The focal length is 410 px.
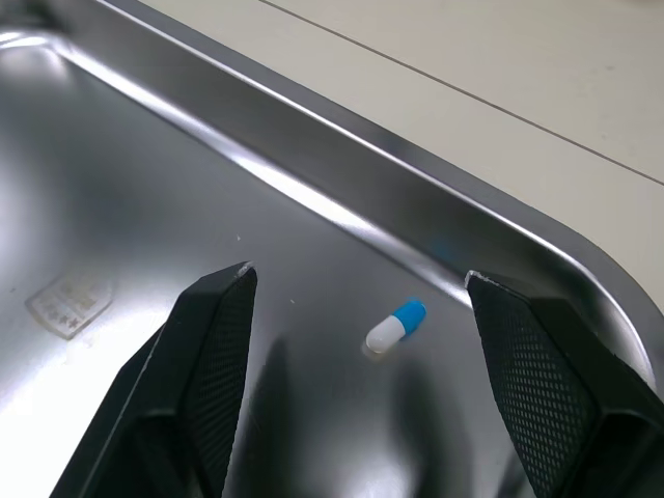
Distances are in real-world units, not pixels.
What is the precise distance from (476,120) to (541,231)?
0.10 meters

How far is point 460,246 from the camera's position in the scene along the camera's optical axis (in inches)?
5.15

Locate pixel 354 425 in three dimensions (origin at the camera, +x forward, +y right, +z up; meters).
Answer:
(0.110, 0.006, -0.047)

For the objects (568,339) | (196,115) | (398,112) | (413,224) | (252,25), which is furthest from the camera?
(252,25)

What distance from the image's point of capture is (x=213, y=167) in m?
0.16

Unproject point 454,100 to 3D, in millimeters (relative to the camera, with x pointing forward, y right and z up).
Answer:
(204, 62, 77)

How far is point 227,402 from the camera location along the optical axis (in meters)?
0.07

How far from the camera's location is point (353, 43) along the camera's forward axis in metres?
0.23

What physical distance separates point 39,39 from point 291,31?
121 mm

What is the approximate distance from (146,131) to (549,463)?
17.2 cm

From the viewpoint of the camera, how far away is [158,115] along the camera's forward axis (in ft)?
0.56

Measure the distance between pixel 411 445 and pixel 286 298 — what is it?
56 mm

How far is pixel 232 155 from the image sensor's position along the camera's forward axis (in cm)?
16.0

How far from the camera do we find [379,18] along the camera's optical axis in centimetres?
24.4

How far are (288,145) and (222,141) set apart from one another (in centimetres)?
3.1

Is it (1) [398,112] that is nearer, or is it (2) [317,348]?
(2) [317,348]

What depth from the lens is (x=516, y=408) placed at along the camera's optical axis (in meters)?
0.08

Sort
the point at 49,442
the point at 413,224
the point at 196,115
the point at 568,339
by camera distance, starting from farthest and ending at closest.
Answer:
the point at 196,115 → the point at 413,224 → the point at 49,442 → the point at 568,339

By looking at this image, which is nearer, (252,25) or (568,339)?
(568,339)

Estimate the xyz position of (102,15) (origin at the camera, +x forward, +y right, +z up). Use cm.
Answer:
(17.0, -9.7, 10.0)

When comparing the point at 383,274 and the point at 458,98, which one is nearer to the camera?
the point at 383,274

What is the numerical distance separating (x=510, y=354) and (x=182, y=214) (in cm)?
11.5

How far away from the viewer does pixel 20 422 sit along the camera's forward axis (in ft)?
0.34
